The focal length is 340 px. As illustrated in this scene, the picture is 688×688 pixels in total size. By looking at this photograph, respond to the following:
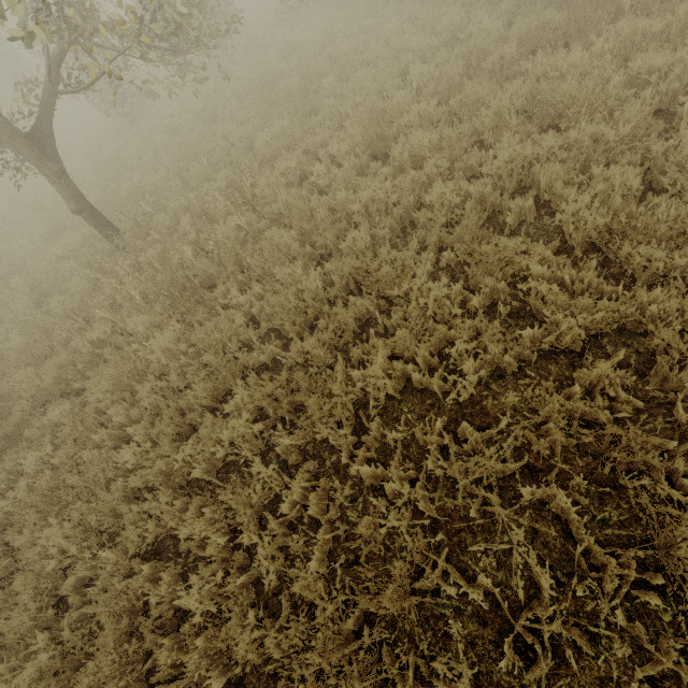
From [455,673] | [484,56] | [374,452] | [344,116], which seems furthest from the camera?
[344,116]

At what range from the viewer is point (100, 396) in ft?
17.0

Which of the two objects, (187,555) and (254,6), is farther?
(254,6)

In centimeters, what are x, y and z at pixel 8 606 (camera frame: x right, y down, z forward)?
(-410, 321, 420)

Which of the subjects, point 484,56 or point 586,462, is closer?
point 586,462

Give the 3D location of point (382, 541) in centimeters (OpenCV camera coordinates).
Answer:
(34, 177, 309)

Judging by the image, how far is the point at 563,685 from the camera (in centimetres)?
237

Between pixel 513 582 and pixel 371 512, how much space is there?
1221 mm

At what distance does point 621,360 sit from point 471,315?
1.49 m

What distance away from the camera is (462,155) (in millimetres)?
5422

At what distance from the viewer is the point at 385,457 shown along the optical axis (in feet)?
11.9

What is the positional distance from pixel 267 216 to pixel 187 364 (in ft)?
10.2

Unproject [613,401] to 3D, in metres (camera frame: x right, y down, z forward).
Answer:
(2.45, 0.52, 3.13)

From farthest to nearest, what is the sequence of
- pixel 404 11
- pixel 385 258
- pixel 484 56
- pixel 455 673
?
pixel 404 11 > pixel 484 56 > pixel 385 258 > pixel 455 673

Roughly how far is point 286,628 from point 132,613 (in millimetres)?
1766

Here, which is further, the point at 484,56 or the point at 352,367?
the point at 484,56

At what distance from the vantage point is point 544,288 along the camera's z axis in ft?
11.6

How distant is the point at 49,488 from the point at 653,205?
8.13 m

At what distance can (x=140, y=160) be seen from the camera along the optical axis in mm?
11016

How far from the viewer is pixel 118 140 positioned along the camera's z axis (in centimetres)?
1209

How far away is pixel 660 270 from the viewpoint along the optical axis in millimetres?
3180

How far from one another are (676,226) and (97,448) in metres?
7.43

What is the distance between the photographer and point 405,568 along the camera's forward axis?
2.81m
